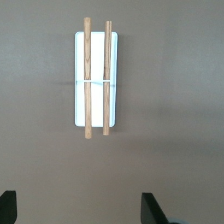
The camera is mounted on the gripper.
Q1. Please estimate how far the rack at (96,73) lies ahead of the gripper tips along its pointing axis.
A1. To be level with the rack at (96,73), the gripper must still advance 14.9in.

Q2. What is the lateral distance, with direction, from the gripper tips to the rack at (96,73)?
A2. Taken left-right from the claw, the rack at (96,73) is located 0.8in right.

